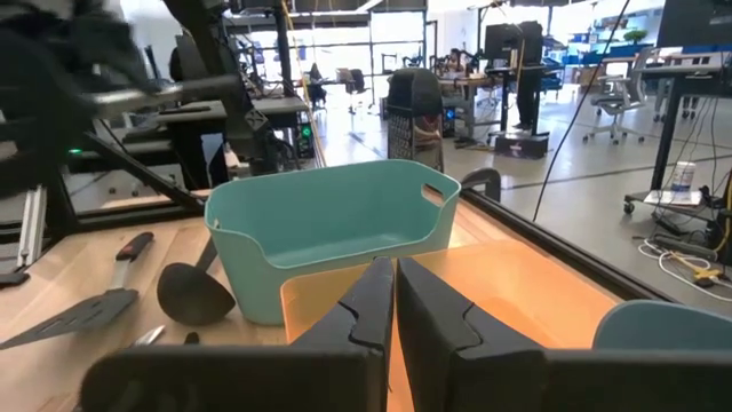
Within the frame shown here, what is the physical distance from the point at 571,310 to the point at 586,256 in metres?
0.153

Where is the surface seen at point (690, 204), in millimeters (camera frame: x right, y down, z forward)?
(1908, -21, 2133)

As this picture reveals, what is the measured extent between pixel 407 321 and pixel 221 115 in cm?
119.6

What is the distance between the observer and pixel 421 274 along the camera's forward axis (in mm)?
91

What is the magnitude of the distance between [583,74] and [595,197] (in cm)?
267.3

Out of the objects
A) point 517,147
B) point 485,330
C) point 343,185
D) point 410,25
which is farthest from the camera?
point 410,25

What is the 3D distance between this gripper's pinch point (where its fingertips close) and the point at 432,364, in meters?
0.042

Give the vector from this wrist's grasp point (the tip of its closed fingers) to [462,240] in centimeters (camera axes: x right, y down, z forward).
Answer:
(14.0, 3.1, 44.7)

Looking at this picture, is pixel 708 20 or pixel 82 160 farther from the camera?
pixel 708 20

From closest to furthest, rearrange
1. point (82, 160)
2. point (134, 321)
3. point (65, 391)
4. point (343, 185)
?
point (65, 391) < point (134, 321) < point (343, 185) < point (82, 160)

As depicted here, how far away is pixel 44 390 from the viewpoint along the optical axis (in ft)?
1.075

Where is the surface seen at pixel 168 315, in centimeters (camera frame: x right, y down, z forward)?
(-20.5, 11.3, 38.8)

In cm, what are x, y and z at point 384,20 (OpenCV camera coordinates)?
(29.1, -247.0, 484.9)

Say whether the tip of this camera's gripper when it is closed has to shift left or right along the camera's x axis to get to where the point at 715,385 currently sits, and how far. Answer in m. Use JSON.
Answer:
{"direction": "right", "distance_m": 0.023}

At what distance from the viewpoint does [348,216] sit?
0.553 m

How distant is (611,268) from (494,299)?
0.143m

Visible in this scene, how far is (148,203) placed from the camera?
2.464 ft

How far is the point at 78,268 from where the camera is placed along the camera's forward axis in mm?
543

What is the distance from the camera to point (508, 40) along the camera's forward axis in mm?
3912

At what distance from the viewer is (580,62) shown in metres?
4.772

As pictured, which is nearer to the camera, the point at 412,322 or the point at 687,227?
the point at 412,322

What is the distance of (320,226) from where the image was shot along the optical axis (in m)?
0.545

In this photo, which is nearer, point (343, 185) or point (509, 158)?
point (343, 185)

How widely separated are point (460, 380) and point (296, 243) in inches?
19.65

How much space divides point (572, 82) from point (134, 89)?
5.680m

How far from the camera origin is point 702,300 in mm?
1711

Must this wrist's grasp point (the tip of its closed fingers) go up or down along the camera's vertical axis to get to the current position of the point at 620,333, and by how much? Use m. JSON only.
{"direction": "down", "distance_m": 0.052}
